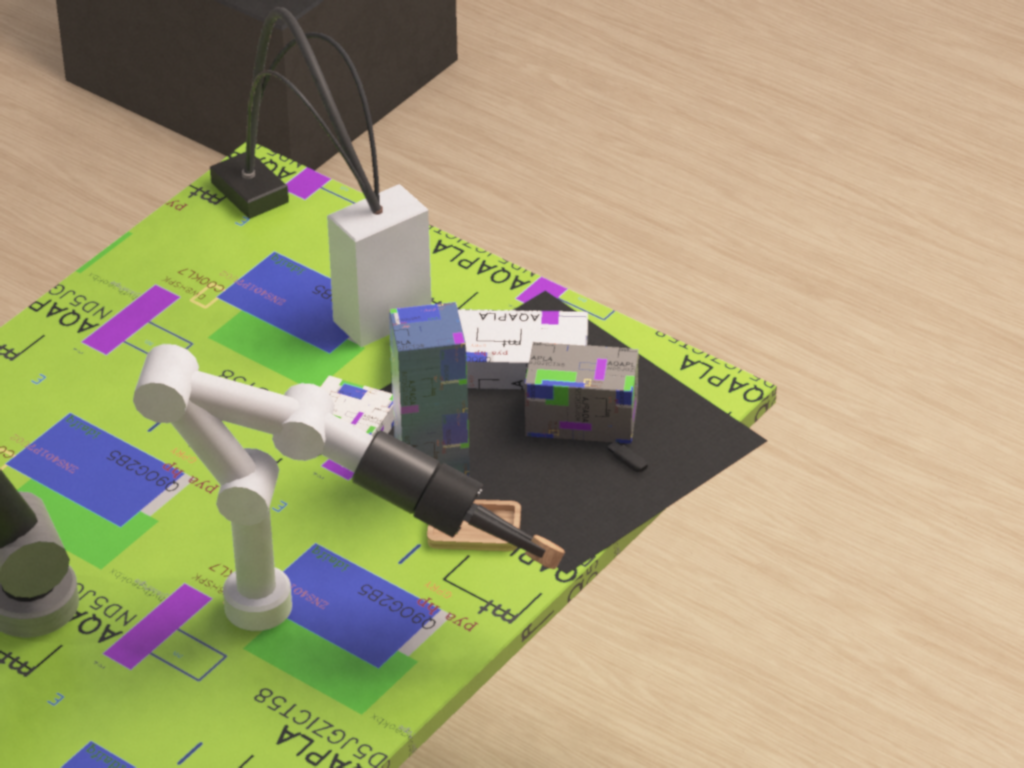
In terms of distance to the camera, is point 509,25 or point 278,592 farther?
point 509,25

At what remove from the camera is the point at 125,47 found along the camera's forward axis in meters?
5.141

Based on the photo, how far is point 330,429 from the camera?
335.8 cm

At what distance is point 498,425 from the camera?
369.6 centimetres

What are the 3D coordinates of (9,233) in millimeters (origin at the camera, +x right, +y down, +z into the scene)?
(-753, -226, 5003)

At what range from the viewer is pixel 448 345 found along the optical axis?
11.441 feet

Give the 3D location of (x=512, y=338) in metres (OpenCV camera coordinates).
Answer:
(0.001, -0.051, 3.744)

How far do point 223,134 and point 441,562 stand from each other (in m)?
1.713

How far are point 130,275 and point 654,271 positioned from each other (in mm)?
1209

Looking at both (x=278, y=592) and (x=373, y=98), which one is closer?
(x=278, y=592)

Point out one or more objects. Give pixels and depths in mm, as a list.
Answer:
- cylinder (549, 554): 3355 mm

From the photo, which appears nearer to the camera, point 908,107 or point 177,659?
point 177,659

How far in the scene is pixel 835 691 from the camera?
168.27 inches

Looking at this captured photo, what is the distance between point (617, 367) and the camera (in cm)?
364.9

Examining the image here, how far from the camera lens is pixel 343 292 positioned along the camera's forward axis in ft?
12.395

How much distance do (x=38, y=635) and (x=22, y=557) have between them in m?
0.107

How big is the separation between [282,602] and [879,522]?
4.232 ft

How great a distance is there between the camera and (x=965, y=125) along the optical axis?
5178mm
